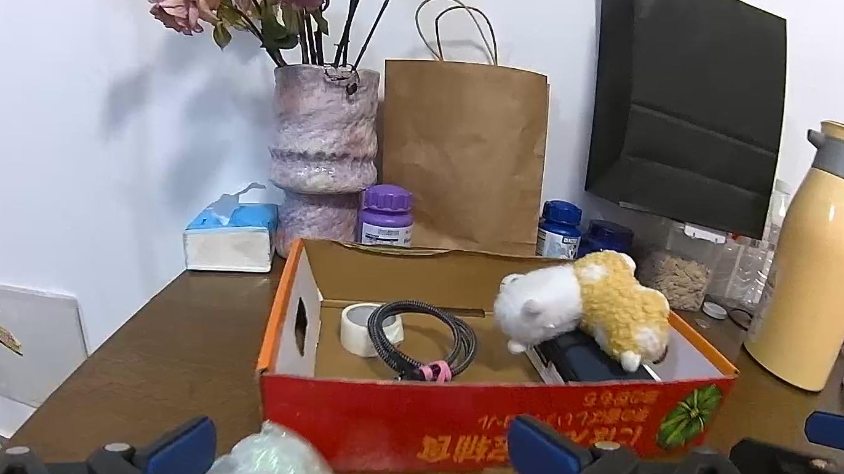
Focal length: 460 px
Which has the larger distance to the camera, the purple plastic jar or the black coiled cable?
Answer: The purple plastic jar.
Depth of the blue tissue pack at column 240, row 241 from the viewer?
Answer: 514 millimeters.
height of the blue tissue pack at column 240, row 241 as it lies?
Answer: 62 millimeters.
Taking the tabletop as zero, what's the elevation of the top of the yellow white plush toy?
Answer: 111 millimeters.
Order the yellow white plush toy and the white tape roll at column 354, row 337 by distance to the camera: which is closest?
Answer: The yellow white plush toy.
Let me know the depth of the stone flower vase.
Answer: 487 millimeters.
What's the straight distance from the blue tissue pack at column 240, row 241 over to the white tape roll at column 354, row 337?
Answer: 217 millimeters.
